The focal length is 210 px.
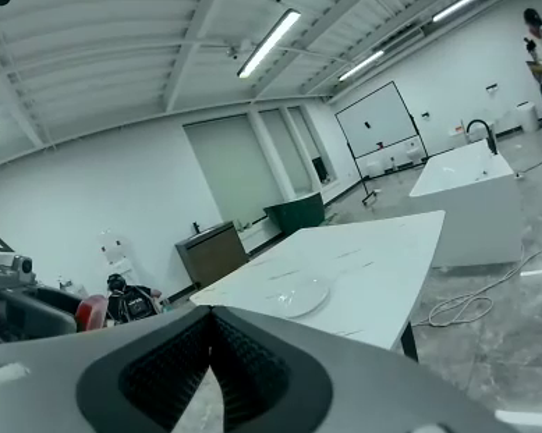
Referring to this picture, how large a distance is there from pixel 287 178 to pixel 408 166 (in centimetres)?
349.5

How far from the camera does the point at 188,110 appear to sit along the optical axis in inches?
124.76

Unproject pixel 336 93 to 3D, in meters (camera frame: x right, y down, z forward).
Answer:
(1.968, -3.377, 5.490)

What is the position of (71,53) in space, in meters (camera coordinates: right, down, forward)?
(-1.730, -1.541, 1.051)

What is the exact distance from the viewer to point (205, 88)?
3180mm

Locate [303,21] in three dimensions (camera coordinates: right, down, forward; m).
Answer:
(0.639, -2.834, 2.477)

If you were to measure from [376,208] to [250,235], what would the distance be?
231.7 cm

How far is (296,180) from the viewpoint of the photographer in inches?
189.10

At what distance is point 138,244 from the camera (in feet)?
8.74

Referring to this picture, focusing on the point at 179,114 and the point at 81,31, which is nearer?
the point at 81,31

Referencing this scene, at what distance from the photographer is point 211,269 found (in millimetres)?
2728

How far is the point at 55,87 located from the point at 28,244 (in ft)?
7.10

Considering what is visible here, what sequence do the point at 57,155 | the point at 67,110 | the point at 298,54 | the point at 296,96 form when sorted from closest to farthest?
the point at 67,110 → the point at 57,155 → the point at 298,54 → the point at 296,96

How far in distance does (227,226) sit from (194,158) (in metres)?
1.45

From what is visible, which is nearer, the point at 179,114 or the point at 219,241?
the point at 219,241

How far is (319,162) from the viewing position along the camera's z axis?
5.31 metres

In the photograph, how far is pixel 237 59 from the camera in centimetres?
280.9

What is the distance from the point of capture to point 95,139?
2.38 metres

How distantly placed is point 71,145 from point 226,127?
2830 millimetres

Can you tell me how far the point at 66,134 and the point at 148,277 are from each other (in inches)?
97.02

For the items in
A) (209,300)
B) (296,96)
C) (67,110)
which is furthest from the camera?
(296,96)

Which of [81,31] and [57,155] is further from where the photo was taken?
[57,155]

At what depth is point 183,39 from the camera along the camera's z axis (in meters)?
1.72
